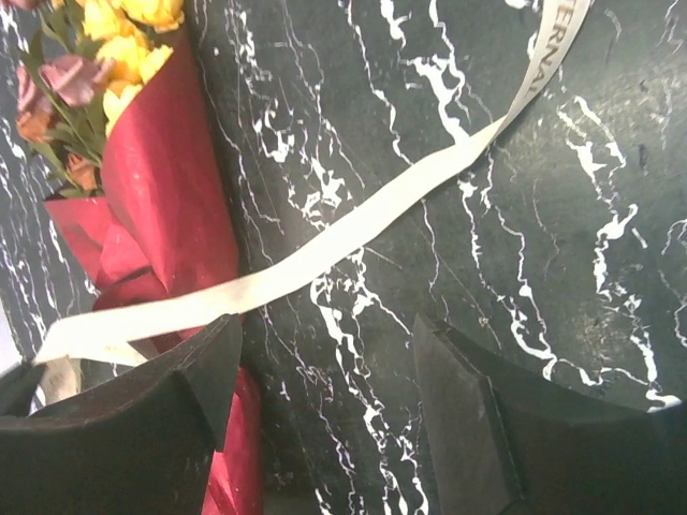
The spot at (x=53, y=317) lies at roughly 0.587 m from the camera.
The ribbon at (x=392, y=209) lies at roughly 0.310 m from the camera.
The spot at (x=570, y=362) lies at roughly 0.266 m from the camera.
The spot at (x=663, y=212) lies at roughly 0.232 m from the camera.
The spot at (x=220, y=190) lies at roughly 0.362 m from the camera.
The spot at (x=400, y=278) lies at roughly 0.315 m from the camera.
